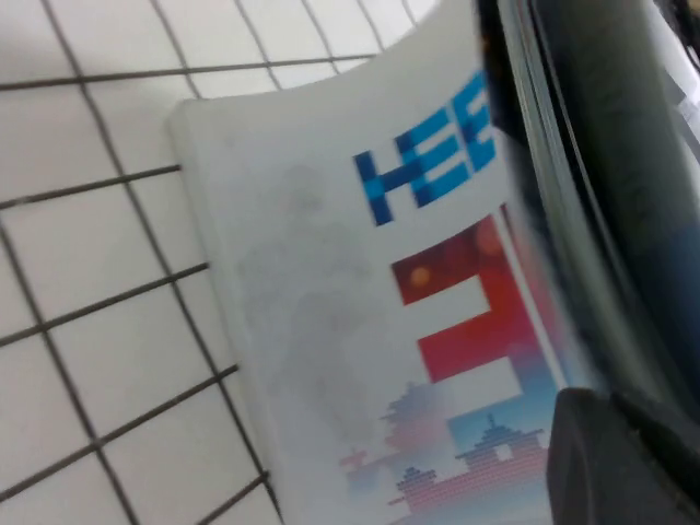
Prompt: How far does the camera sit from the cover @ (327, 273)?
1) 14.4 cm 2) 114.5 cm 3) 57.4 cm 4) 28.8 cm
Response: 4) 28.8 cm

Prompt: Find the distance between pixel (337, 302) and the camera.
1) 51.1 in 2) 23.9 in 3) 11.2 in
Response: 3) 11.2 in

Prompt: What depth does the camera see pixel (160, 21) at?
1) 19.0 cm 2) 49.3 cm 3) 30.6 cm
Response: 3) 30.6 cm

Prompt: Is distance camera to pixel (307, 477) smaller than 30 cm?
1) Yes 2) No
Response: 1) Yes

